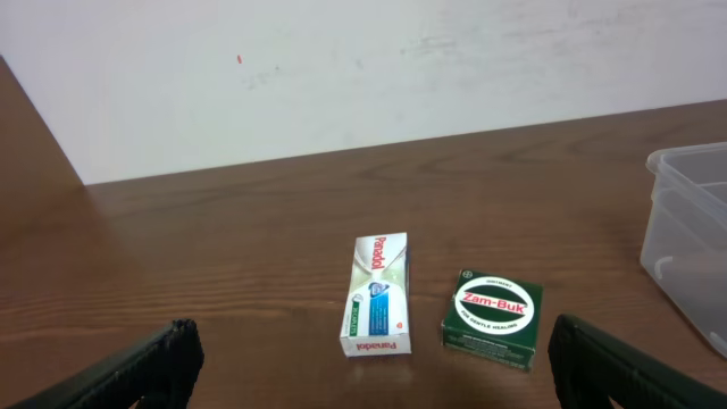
**For the green Zam-Buk box seen at <493, 316>, what's the left/right correction for the gripper in centimeters?**
right by 9.2 cm

**tcp to the white Panadol box seen at <375, 328> along the approach axis, how far
In centimeters, please.**
13.1 cm

**aim check on the white Panadol box seen at <375, 328>, tolerance 5 cm
(yes/no)**
no

**How far does the hand have to reach forward to get level with the green Zam-Buk box seen at <493, 316> in centimeters?**
13.1 cm

